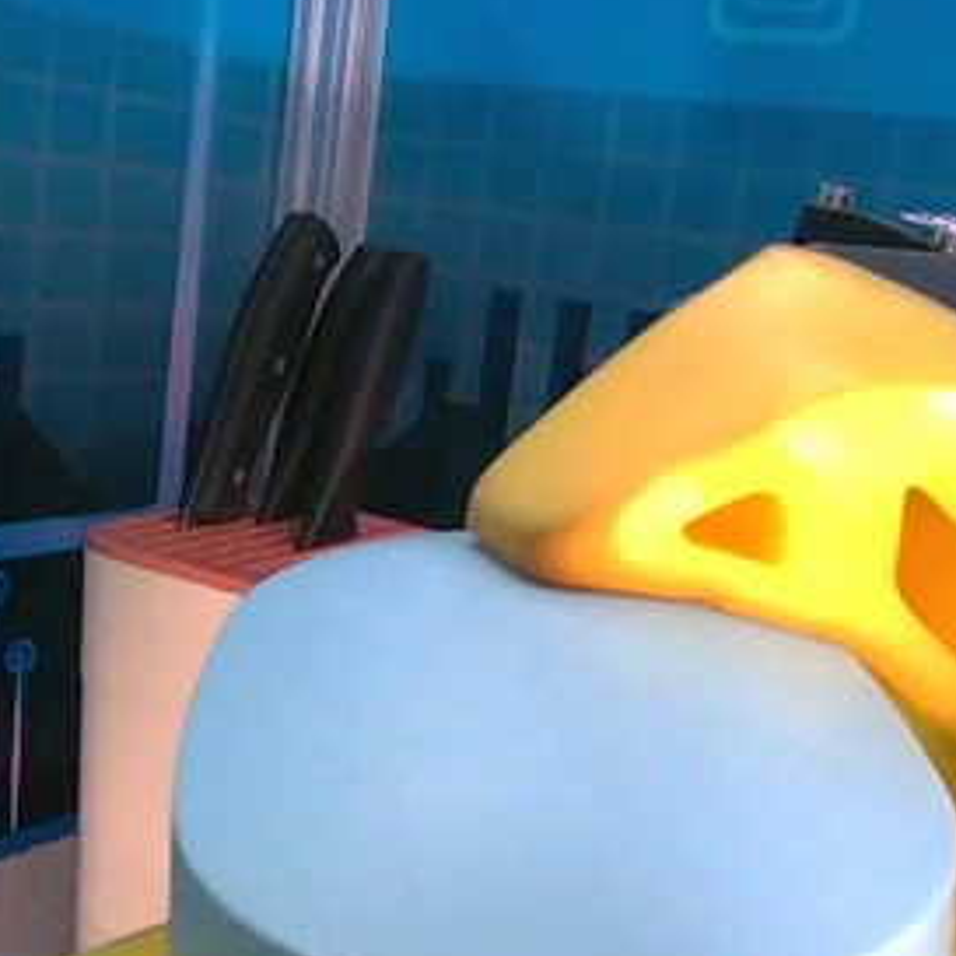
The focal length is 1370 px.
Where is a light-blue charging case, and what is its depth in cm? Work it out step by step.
Position in the image: (562, 887)
Endpoints: (173, 940), (950, 940)
Apparent size = 950 - 173 = 777 px
True size ~ 3.4 cm
Distance from the camera = focal length * true size / apparent size = 1370 * 3.4 / 777 = 6.0 cm
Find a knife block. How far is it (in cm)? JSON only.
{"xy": [166, 583], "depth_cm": 46.6}
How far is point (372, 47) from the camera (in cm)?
76.2
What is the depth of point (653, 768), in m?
0.066
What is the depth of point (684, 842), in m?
0.061
